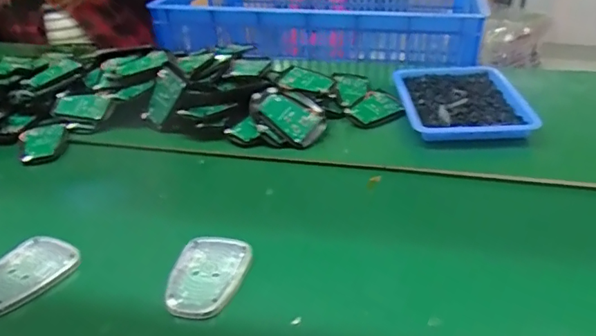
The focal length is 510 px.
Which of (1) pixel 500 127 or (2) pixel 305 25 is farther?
(2) pixel 305 25

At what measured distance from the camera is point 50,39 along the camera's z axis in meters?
1.375

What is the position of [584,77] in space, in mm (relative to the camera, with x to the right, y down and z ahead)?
(490, -155, 861)

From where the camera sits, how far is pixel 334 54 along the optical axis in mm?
1038

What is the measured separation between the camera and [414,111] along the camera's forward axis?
0.731m

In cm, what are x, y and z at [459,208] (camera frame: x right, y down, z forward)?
(21.3, 5.3, 66.5)

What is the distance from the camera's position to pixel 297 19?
40.63 inches

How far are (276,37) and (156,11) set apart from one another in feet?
0.835

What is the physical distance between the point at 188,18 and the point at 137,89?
31.6cm

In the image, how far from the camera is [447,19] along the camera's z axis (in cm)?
94.9

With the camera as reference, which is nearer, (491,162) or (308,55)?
(491,162)

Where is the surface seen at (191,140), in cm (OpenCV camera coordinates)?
(-15.3, -3.9, 74.0)

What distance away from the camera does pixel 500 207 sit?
65.5cm

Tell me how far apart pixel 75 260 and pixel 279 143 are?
0.308 m

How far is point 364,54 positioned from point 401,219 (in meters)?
0.449

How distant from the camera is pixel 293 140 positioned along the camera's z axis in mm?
715

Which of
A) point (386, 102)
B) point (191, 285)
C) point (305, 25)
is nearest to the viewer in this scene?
point (191, 285)

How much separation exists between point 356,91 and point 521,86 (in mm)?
275

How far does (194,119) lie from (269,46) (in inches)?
15.26

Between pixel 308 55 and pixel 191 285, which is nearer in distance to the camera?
pixel 191 285

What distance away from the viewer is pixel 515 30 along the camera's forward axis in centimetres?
264.9

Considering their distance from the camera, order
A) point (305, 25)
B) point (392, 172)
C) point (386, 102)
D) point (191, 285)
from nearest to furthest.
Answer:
point (191, 285) < point (392, 172) < point (386, 102) < point (305, 25)

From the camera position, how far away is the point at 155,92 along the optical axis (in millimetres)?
795
